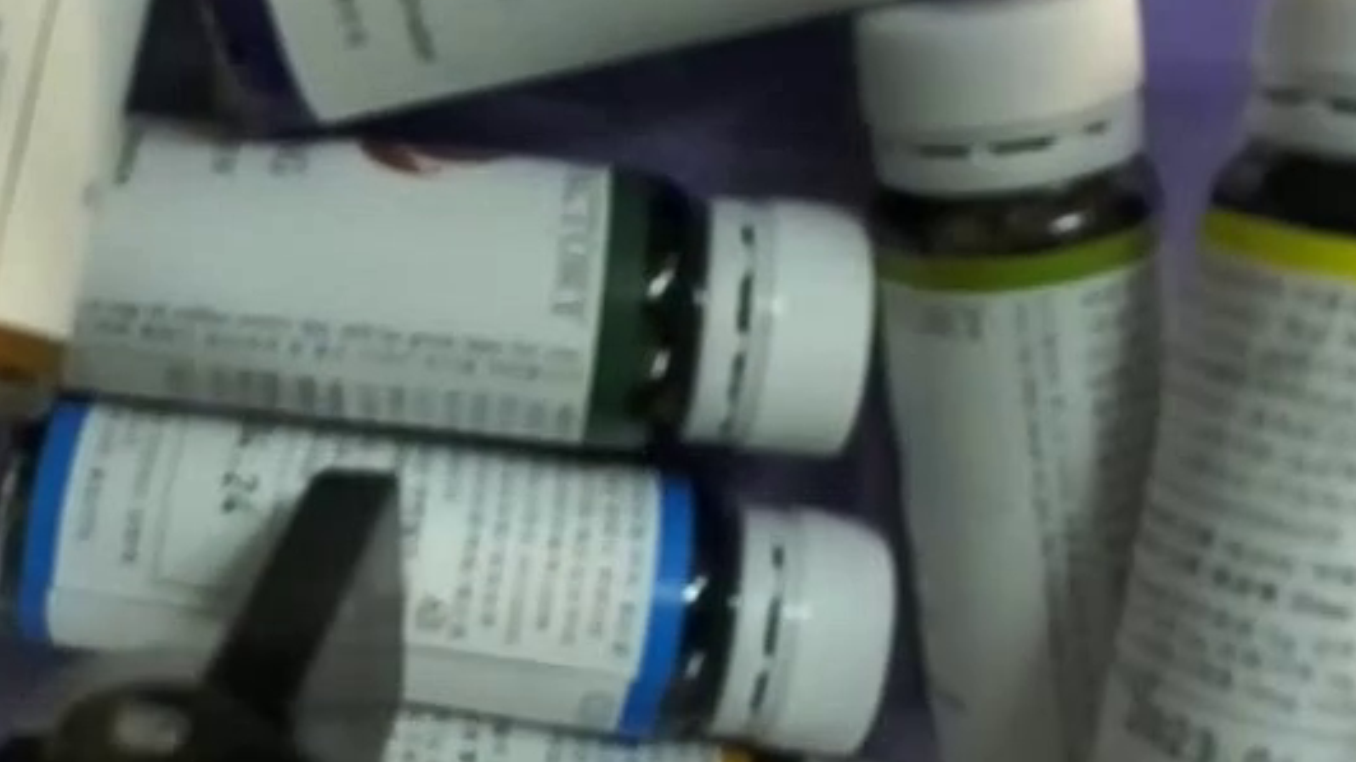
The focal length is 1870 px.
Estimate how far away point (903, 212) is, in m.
0.15
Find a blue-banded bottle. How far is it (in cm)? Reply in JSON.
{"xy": [526, 569], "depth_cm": 15.3}
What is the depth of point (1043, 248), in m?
0.14
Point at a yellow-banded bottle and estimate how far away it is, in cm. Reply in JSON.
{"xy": [1303, 495], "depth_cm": 13.6}
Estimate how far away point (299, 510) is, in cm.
14.5
